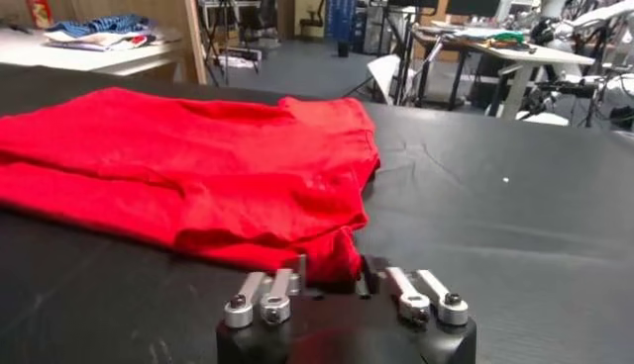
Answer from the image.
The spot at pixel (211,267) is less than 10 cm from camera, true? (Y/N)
N
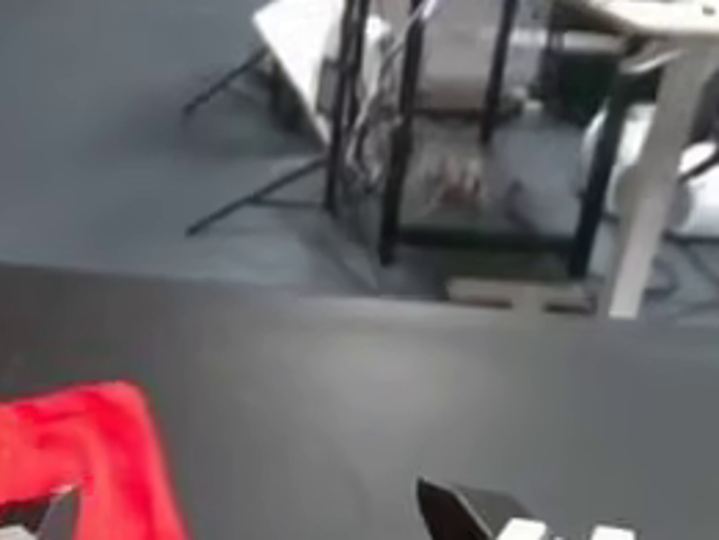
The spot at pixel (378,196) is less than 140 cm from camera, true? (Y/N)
N
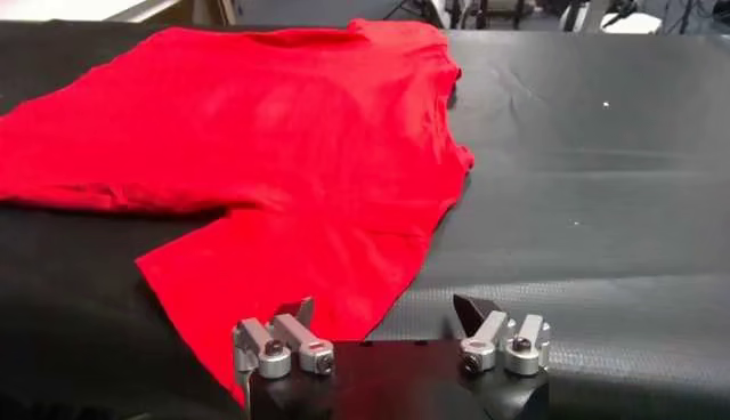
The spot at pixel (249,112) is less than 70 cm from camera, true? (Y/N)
Y
